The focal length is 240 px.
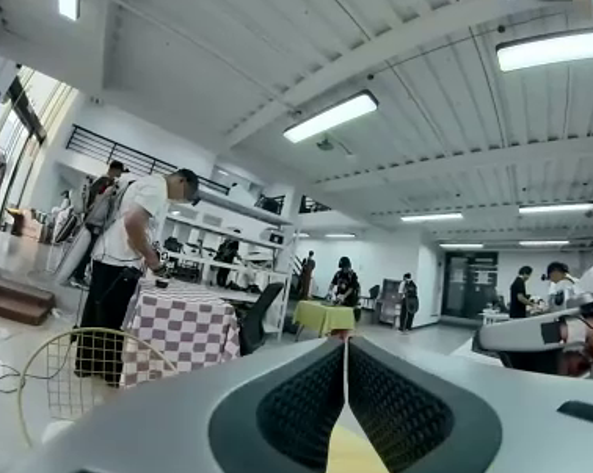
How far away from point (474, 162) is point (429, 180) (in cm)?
107.9

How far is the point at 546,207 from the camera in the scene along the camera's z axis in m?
2.576

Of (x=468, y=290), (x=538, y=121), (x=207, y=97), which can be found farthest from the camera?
(x=468, y=290)

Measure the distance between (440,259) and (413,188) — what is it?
9.188ft

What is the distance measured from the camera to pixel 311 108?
2689mm

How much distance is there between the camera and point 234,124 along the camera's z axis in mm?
3384

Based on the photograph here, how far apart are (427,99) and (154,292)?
2979 millimetres

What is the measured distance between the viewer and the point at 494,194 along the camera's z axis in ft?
11.195

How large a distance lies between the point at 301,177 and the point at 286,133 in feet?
6.753

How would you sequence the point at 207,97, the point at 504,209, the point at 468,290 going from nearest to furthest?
the point at 207,97 → the point at 504,209 → the point at 468,290

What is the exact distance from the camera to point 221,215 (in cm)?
928.1

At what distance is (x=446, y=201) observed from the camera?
13.927ft

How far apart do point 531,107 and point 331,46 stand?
2140mm

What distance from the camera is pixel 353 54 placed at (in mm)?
1700

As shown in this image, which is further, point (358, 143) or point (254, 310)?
point (358, 143)

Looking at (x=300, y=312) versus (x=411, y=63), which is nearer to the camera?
(x=411, y=63)

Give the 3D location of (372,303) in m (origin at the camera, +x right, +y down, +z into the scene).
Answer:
(1.949, 1.781, 5.882)

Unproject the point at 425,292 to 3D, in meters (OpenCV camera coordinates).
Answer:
(3.295, 1.496, 5.457)

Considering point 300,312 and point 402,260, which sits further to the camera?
point 402,260

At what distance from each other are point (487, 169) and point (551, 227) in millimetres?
3632

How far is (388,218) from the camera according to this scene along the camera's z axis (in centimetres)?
544.5

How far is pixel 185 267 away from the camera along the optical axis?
7.819 metres

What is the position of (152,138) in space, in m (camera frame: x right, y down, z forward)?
(-5.085, -3.288, 7.554)
